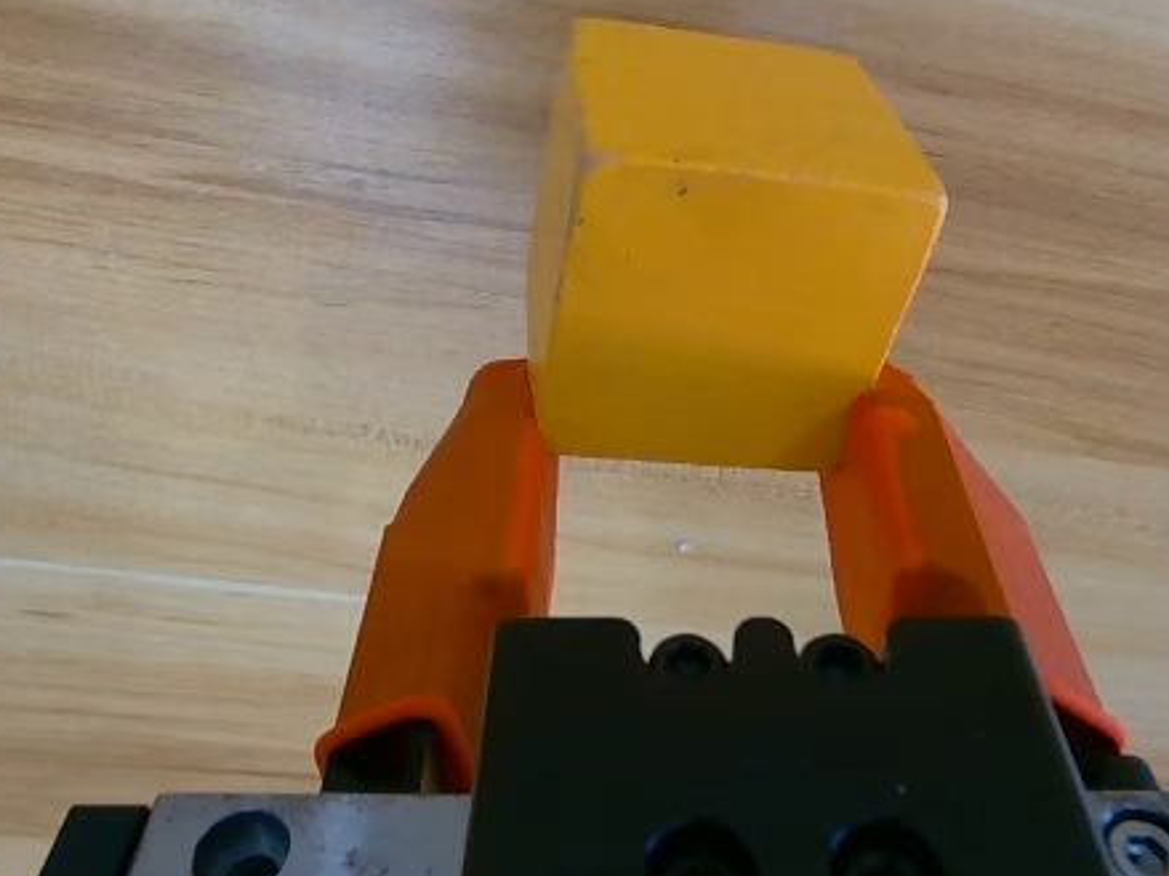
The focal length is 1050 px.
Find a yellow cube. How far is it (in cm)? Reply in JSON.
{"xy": [741, 206], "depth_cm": 10.4}
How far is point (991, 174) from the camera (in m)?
0.209
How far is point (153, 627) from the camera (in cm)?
24.1
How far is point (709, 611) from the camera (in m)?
0.255
